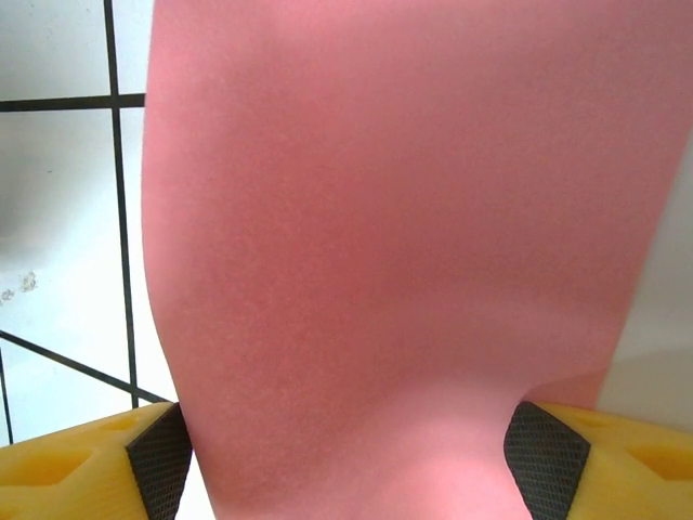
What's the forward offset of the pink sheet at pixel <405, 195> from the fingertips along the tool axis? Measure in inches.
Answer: 0.7 in
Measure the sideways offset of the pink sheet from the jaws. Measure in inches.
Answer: right: 0.4 in
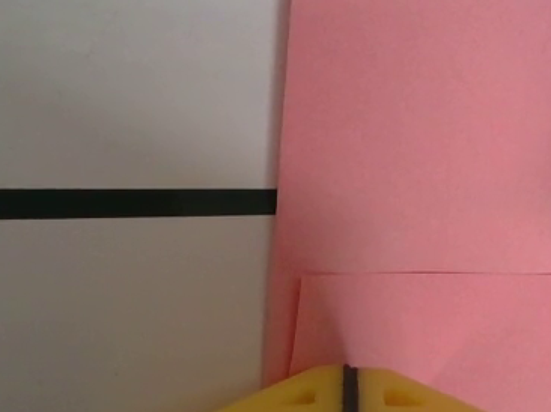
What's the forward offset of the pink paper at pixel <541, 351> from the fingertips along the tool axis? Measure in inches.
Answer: 0.7 in
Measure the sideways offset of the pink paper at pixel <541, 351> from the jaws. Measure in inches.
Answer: right: 1.4 in
